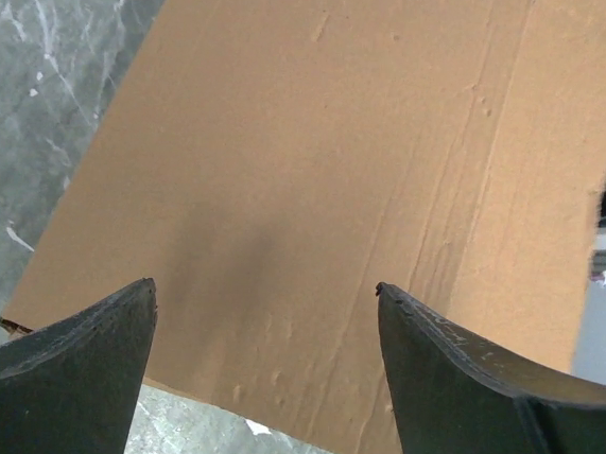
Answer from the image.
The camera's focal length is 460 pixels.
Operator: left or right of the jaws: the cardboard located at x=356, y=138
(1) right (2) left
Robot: 1
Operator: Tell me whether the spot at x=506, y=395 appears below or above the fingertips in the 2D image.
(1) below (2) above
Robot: 1
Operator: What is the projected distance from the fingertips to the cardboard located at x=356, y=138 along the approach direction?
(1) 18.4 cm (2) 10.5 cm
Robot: 2
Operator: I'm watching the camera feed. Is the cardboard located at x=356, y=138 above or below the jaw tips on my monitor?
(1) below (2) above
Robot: 2
